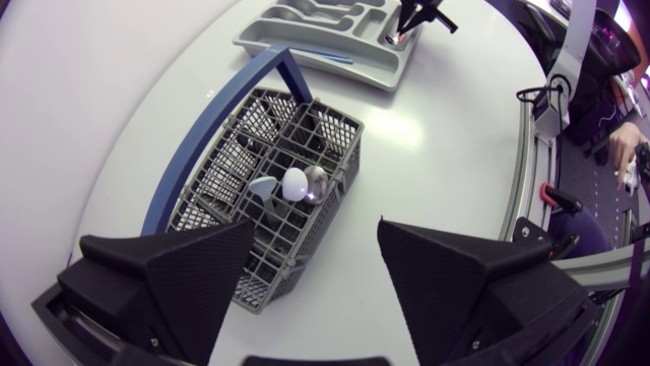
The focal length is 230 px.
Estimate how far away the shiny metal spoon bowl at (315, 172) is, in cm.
20.5
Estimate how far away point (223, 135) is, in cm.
25.5
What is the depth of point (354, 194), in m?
0.32
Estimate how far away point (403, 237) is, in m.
0.08
